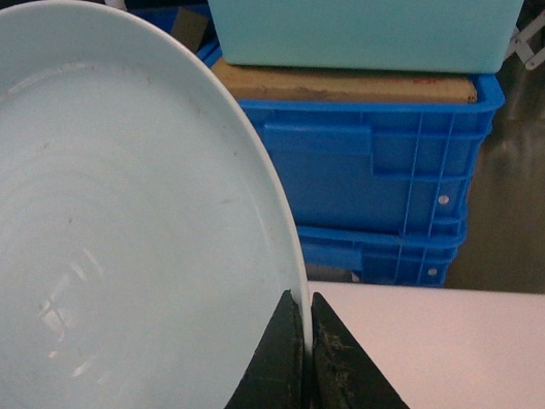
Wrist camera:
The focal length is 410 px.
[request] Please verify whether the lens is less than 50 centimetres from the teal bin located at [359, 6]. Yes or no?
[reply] Yes.
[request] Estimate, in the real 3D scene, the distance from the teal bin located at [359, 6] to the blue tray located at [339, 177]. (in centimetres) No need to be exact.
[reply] Approx. 16 centimetres.
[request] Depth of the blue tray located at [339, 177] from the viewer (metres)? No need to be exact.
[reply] Approx. 0.43 metres.
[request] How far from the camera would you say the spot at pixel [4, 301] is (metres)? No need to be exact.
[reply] Approx. 0.13 metres.
